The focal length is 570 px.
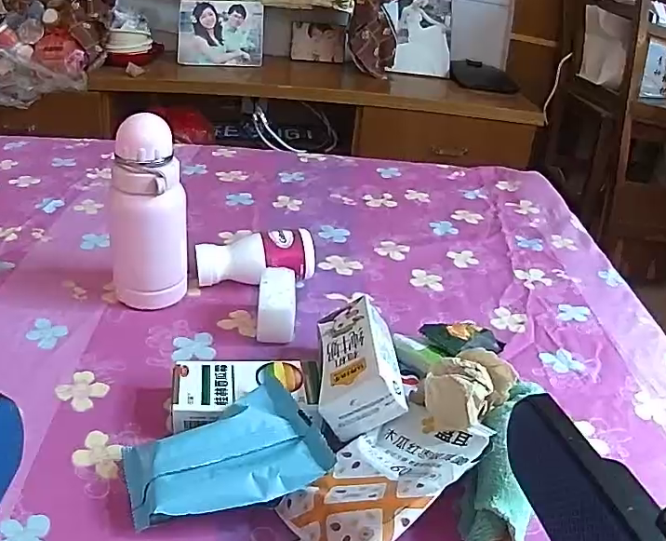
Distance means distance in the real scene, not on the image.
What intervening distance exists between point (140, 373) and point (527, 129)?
1.434 meters

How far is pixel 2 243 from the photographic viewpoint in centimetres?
54.9

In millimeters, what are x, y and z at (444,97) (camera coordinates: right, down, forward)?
(324, -484, 1554)

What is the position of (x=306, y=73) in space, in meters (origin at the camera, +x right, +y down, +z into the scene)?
(-0.070, -0.575, 1.601)

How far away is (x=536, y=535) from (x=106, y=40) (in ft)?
5.182

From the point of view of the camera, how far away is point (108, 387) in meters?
0.399

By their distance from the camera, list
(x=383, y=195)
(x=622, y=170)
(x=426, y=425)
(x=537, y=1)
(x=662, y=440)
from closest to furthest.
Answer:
(x=426, y=425) < (x=662, y=440) < (x=383, y=195) < (x=622, y=170) < (x=537, y=1)

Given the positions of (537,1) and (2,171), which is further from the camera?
(537,1)

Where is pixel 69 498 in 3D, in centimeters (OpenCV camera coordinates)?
(-15.9, 14.5, 30.7)

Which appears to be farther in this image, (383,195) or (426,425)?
(383,195)

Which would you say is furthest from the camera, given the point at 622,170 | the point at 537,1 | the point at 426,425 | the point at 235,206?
the point at 537,1

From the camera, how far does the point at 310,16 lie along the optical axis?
64.86 inches

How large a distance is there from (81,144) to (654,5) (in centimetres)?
146.7

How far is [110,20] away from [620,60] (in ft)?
4.813

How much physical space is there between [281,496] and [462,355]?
0.160m

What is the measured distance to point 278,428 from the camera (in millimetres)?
338

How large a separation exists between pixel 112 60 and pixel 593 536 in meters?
1.644

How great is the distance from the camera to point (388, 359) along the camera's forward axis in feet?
1.248

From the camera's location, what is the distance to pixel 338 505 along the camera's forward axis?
0.971 feet

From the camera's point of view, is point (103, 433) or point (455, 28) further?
point (455, 28)

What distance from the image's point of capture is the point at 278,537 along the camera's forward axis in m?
0.313

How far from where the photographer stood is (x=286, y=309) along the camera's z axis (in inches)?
17.98

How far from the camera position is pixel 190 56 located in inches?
60.82
